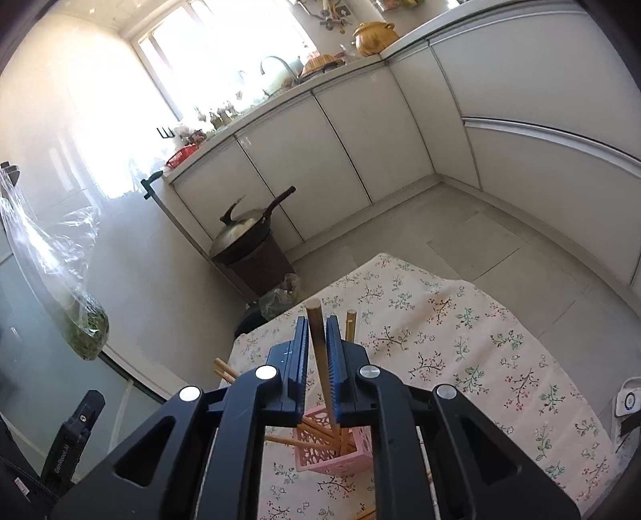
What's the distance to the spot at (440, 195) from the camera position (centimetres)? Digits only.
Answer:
112.6
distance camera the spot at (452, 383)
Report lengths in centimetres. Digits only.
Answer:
27.2
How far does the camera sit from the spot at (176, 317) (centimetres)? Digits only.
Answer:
71.4
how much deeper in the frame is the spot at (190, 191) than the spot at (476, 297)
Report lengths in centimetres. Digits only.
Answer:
70.7
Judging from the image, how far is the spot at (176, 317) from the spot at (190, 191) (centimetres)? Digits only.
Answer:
65.1
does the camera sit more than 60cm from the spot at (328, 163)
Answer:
yes
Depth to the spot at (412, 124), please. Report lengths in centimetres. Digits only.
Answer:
101.8
